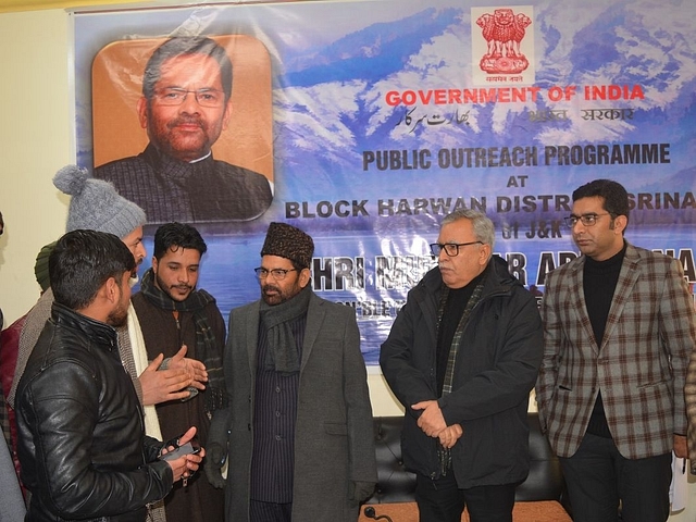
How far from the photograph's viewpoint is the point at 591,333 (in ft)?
9.98

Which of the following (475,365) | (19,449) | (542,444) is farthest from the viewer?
(542,444)

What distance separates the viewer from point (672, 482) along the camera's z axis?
3186 millimetres

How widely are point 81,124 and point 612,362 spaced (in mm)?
3079

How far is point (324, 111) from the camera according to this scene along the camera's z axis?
4102 millimetres

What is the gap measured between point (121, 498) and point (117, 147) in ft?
9.05

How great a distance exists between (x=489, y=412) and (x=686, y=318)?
90 centimetres

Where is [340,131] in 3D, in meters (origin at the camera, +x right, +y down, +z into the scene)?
(-0.04, -0.72, 4.10)

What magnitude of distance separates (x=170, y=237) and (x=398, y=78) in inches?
65.9

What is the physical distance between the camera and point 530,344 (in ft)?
9.51

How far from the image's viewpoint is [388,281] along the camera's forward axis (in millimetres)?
4102

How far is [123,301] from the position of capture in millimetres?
1976

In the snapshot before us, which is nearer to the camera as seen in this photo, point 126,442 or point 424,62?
point 126,442

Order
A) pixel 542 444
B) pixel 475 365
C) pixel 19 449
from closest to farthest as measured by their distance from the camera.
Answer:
pixel 19 449 → pixel 475 365 → pixel 542 444

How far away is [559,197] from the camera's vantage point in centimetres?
405

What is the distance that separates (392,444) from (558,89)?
2.14 m

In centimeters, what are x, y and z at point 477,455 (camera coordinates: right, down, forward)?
(49, 74, 281)

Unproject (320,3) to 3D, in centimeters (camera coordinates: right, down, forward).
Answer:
(-15, -143, 410)

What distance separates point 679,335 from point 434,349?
977 mm

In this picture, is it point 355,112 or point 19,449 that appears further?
point 355,112

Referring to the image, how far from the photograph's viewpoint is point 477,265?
3035mm

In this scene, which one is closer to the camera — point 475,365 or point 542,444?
point 475,365

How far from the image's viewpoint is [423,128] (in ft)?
13.4
